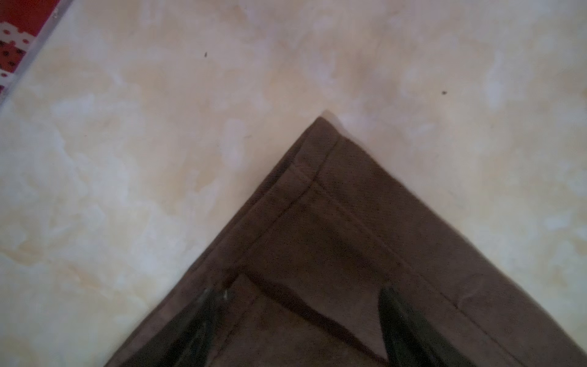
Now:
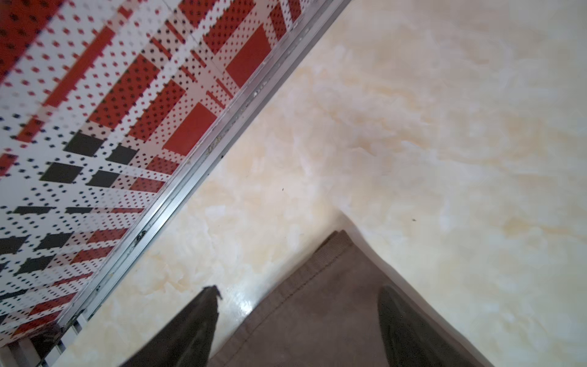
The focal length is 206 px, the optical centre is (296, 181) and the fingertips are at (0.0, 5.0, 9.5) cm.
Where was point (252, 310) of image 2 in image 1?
[171, 288]
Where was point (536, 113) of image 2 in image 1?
out of view
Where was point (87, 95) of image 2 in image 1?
out of view
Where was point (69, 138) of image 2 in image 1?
out of view
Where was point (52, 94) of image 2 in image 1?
out of view
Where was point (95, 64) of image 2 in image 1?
out of view
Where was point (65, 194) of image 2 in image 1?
out of view
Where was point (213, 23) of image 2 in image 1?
out of view
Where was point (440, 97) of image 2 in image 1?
out of view
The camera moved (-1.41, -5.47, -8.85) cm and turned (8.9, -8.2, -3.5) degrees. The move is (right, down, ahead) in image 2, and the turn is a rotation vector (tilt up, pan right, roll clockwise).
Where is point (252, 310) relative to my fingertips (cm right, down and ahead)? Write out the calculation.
In image 1: (171, 288)
Lens distortion: small
With the camera's turn undone = (171, 288) rotated by (-8.9, 8.2, 3.5) degrees = (192, 314)
Disparity in x = 192 - 252 = -60 px
Pixels from centre = 192 - 296 = -104 px
Depth = (focal length × move right - pixels from centre × move ahead) / disparity = (206 × (-1.41) - (-104) × (-8.85)) / (-60) = (-290.46 - 920.4) / (-60) = -1210.86 / (-60) = 20.2 cm
Right of the camera ≈ -4.3 cm
Down from the camera ≈ 11.9 cm
Offset = (right, down, depth) - fingertips = (-4.3, 11.9, 20.2) - (0.0, 5.0, 9.5) = (-4.3, 6.9, 10.7) cm
Between the fingers? no
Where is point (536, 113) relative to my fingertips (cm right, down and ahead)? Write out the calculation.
In image 1: out of view, so can't triangulate
Depth by eye ≈ 18.2 cm
Right of the camera ≈ 21.3 cm
Down from the camera ≈ -5.6 cm
Offset = (right, down, depth) - fingertips = (21.3, -5.6, 18.2) - (0.0, 5.0, 9.5) = (21.3, -10.6, 8.7) cm
Between the fingers? no
